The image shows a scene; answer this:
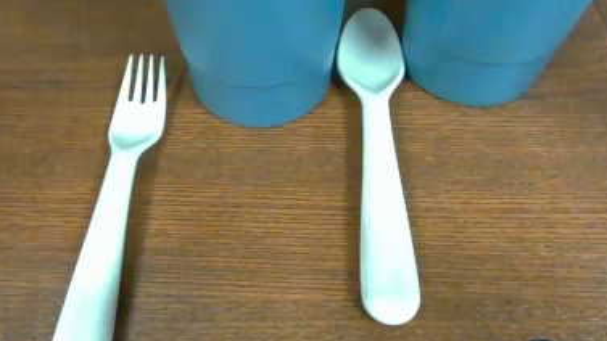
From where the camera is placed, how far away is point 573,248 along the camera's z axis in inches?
8.58

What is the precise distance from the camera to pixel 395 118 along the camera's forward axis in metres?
0.254

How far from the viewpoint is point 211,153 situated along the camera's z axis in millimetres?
241

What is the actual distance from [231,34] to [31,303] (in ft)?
0.435

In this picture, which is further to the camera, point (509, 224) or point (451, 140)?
point (451, 140)

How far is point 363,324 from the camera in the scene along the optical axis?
199 millimetres

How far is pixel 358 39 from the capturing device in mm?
266

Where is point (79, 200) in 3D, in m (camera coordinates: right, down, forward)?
(-0.100, 0.013, 0.227)

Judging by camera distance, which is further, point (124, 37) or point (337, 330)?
point (124, 37)

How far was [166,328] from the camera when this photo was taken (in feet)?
0.644

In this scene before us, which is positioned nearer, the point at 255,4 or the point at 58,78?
the point at 255,4

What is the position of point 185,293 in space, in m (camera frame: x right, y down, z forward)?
(-0.047, 0.049, 0.204)

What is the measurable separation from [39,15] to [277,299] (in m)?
0.219

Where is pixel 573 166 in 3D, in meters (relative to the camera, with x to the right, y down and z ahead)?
(0.120, -0.002, 0.240)

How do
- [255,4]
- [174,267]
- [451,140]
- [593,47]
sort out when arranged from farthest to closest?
[593,47] → [451,140] → [174,267] → [255,4]

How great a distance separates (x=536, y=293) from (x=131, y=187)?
170 mm

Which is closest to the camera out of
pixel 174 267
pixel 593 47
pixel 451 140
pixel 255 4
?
pixel 255 4

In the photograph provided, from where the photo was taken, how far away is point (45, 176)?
23.3cm

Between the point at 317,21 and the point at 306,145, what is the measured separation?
5.9cm

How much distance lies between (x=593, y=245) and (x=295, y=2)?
15.5cm

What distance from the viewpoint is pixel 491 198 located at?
23.0 centimetres

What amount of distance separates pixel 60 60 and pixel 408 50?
0.181 meters

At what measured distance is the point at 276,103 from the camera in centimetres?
23.9
